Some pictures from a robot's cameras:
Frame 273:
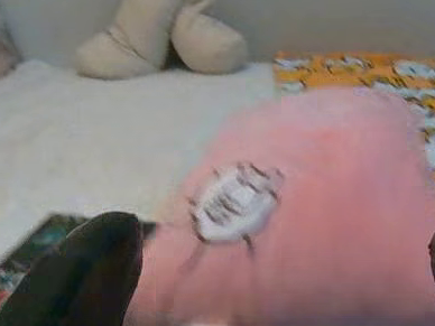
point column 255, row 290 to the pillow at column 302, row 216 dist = 55 mm
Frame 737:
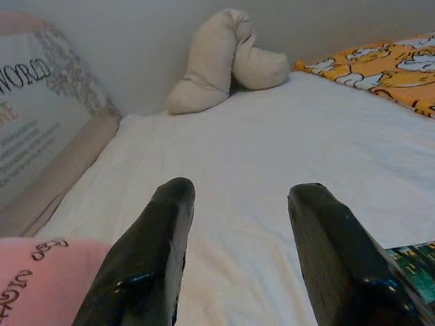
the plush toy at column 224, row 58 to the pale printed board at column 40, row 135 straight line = 625 mm
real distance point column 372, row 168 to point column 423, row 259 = 197 mm
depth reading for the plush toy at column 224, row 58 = 983 mm
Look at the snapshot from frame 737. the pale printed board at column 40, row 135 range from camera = 717 mm
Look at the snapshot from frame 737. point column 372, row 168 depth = 448 mm
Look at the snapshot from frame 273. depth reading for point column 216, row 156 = 387 mm
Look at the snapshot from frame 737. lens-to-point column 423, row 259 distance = 277 mm
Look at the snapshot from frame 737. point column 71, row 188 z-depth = 702 mm
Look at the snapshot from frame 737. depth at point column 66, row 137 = 817 mm
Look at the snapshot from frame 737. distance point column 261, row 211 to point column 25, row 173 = 537 mm
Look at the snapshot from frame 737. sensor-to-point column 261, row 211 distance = 429 mm
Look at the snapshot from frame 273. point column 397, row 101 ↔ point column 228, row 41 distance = 850 mm
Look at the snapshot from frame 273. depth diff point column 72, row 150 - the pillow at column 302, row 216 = 501 mm
